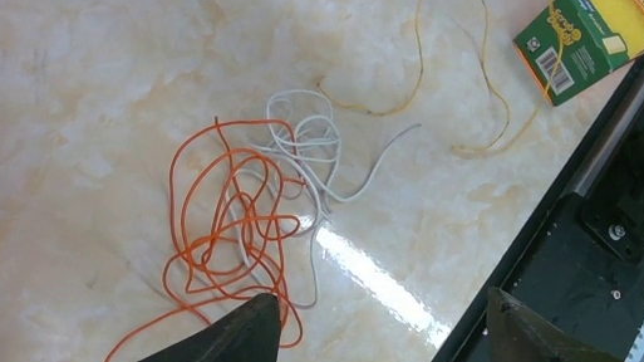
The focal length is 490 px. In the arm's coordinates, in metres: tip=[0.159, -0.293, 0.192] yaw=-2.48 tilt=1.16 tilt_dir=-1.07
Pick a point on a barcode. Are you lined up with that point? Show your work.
Barcode: pixel (563, 82)
Going straight down, the gripper lands at: (288, 338)
Error right in the image ≈ 0.214 m
Error up in the image ≈ 0.212 m
Image right, in the arm's axes = (cos(yaw), sin(yaw)) = (cos(-2.48), sin(-2.48)) = (-0.789, -0.614)
Image up, in the arm's axes = (-sin(yaw), cos(yaw)) = (0.614, -0.789)
Move = error right · image right + error up · image up = 0.214 · (-0.789, -0.614) + 0.212 · (0.614, -0.789) = (-0.039, -0.299) m
New position = tip + move = (0.159, -0.293) + (-0.039, -0.299) = (0.120, -0.592) m
Length of the move = √((-0.039)² + (-0.299)²) = 0.302 m
Lined up (within 0.02 m)? 0.302 ≥ 0.02, so no
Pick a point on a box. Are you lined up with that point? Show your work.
Box: pixel (618, 14)
Going straight down, the gripper lands at: (288, 338)
Error right in the image ≈ 0.234 m
Error up in the image ≈ 0.249 m
Image right, in the arm's axes = (cos(yaw), sin(yaw)) = (cos(-2.48), sin(-2.48)) = (-0.789, -0.614)
Image up, in the arm's axes = (-sin(yaw), cos(yaw)) = (0.614, -0.789)
Move = error right · image right + error up · image up = 0.234 · (-0.789, -0.614) + 0.249 · (0.614, -0.789) = (-0.032, -0.340) m
New position = tip + move = (0.159, -0.293) + (-0.032, -0.340) = (0.127, -0.633) m
Length of the move = √((-0.032)² + (-0.340)²) = 0.342 m
Lined up (within 0.02 m)? 0.342 ≥ 0.02, so no
